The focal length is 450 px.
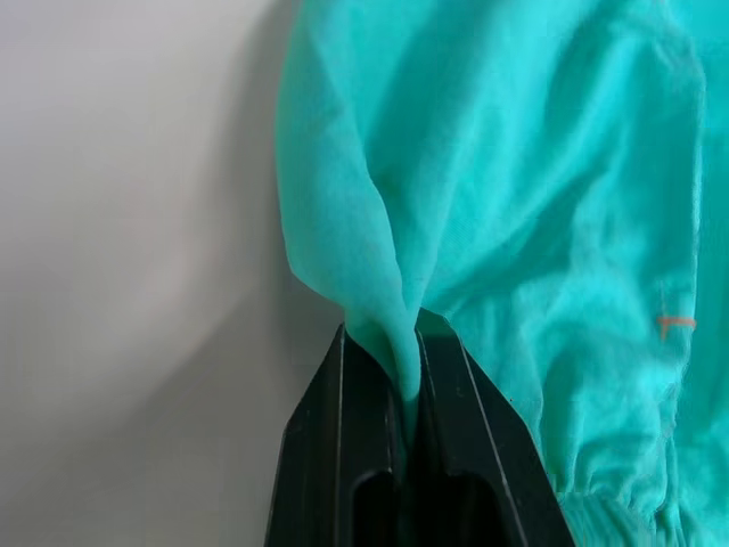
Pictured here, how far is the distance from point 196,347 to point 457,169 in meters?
0.062

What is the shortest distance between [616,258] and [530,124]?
0.152ft

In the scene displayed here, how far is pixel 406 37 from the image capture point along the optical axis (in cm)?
8.5

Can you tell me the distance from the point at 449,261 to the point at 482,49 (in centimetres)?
4.3

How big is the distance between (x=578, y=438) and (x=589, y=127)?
7.7 cm

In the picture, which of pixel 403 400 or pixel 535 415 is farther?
pixel 535 415

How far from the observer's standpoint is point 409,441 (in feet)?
0.211

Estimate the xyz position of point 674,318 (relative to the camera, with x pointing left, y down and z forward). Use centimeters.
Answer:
(-8.7, 1.4, 12.3)

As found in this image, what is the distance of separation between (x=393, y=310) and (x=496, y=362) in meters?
0.044

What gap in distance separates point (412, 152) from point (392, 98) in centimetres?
1.1

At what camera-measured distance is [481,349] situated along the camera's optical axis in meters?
0.097

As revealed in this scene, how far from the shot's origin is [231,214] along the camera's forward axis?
0.290 ft

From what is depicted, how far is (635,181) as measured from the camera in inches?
4.85

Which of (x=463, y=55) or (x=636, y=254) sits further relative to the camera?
(x=636, y=254)

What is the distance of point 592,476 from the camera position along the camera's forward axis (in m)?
0.108

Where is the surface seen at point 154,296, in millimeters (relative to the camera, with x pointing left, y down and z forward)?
(40, 5, 84)

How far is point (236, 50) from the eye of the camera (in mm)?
87

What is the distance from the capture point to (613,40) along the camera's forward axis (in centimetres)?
11.0

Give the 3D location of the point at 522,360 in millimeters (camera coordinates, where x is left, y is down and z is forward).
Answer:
(-36, 21, 101)

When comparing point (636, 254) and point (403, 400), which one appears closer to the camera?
point (403, 400)

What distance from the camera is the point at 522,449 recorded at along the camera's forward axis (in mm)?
60
